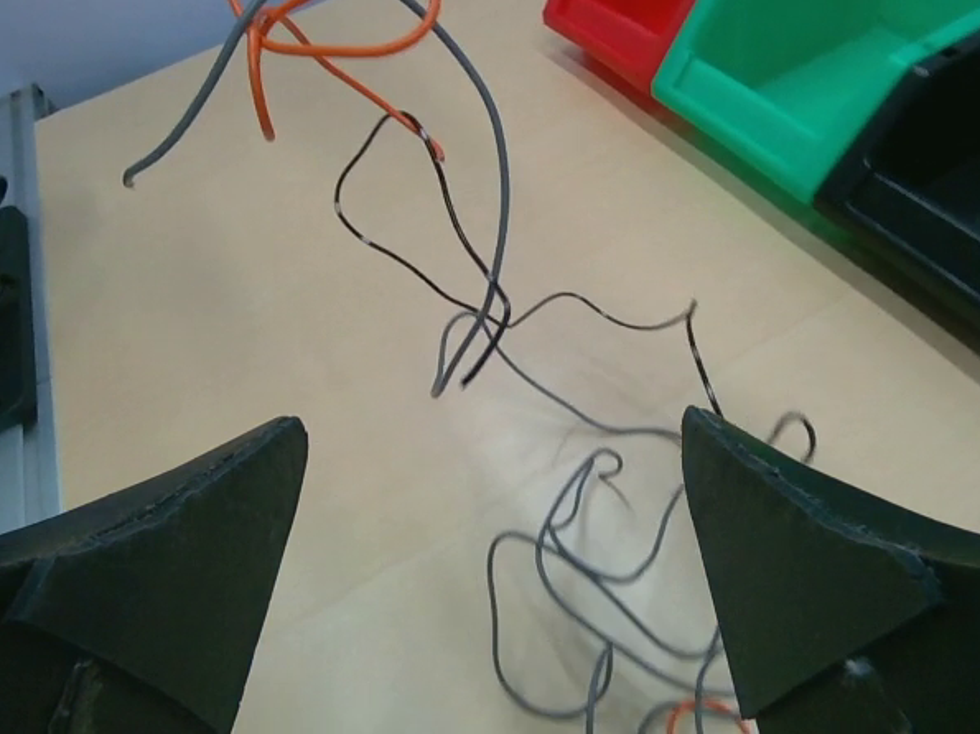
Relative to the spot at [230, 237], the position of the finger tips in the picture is lower.
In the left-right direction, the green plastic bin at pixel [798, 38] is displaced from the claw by 17.4 centimetres right.
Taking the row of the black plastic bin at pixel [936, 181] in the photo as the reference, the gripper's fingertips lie below it.
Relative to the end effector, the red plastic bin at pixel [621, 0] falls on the right.
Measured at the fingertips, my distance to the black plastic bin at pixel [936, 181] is 29.3 centimetres.
